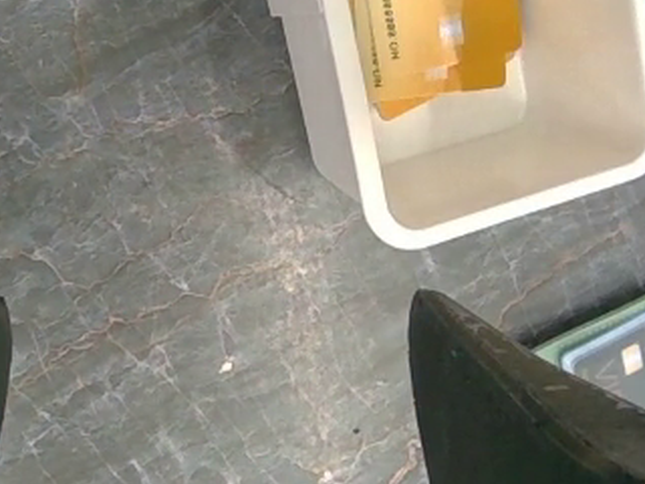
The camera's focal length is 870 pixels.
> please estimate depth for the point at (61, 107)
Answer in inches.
~10.4in
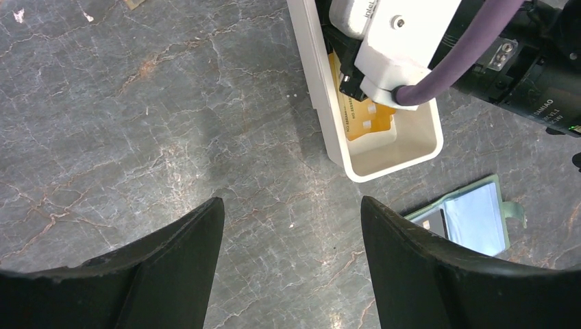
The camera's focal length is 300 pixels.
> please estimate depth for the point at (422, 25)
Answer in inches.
~4.7in
